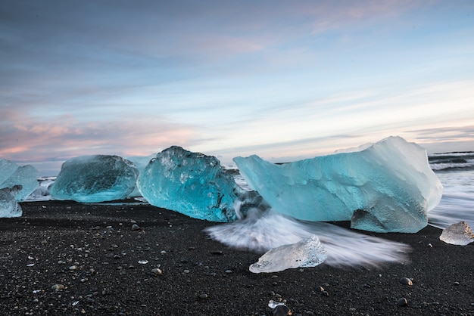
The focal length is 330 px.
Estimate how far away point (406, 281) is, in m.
2.25
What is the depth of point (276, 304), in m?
1.87
